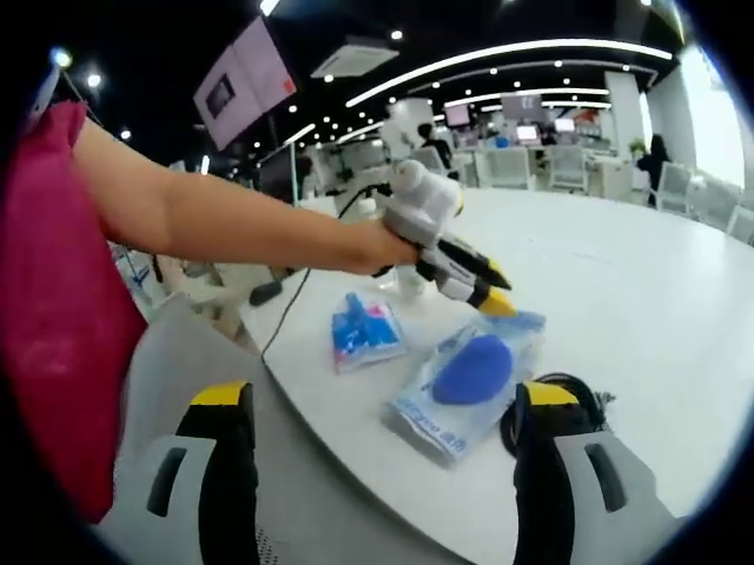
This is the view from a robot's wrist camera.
**Question:** For a two-finger grasp, how wide is the small blue packet seen at (368, 336)?
A. 5.8 cm B. 10.5 cm
**Answer:** B.

**Question:** What's the depth of the small blue packet seen at (368, 336) in this frame?
A. 13.0 cm B. 20.9 cm C. 53.9 cm D. 33.5 cm
**Answer:** D.

